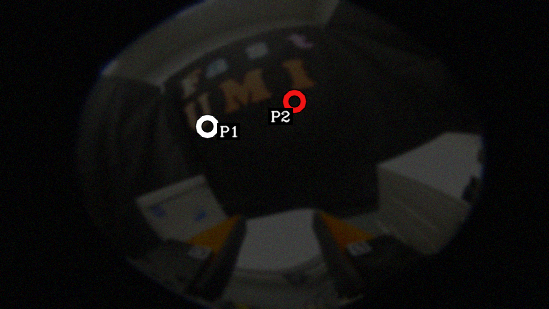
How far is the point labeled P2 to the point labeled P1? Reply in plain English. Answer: The distance is about 851 mm.
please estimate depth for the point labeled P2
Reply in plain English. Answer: About 971 mm.
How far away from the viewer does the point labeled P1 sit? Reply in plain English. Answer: That's 1178 mm.
